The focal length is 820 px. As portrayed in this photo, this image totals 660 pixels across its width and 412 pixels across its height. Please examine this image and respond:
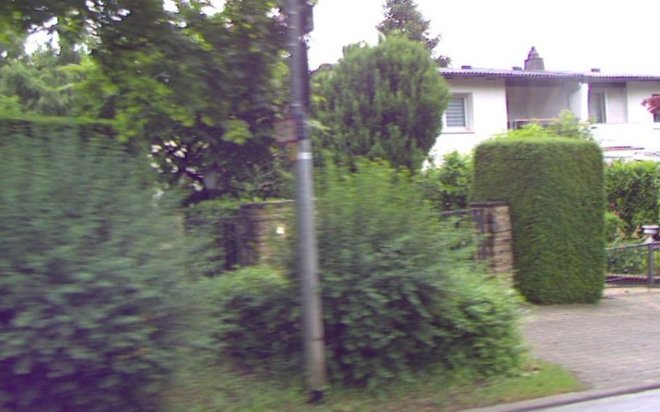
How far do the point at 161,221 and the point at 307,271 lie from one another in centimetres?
156

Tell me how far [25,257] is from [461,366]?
14.7 feet

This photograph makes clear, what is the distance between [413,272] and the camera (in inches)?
282

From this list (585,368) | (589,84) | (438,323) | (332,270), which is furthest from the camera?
(589,84)

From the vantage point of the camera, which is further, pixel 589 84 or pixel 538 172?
pixel 589 84

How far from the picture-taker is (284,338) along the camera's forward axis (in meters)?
8.35

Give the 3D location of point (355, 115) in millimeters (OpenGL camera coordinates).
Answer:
(454, 1734, -16726)

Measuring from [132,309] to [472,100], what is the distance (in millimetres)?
23774

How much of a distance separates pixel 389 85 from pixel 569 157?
4.23 metres

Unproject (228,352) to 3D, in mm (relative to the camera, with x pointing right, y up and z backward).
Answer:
(-1013, -1384, -8094)

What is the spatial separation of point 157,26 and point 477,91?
2203cm

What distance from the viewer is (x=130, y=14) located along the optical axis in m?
7.16

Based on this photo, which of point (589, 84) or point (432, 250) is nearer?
point (432, 250)

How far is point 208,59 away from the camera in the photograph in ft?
25.2

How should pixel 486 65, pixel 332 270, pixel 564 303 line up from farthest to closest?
pixel 486 65
pixel 564 303
pixel 332 270

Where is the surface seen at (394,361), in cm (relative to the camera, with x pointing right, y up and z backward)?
(52, -127, -726)

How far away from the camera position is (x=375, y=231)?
7533 mm

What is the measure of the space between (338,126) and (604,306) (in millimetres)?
5982

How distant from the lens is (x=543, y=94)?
31510 millimetres

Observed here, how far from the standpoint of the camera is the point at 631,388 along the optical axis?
8.24 meters

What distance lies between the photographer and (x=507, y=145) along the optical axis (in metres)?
14.1

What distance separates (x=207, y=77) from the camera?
26.0 feet

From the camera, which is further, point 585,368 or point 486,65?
point 486,65
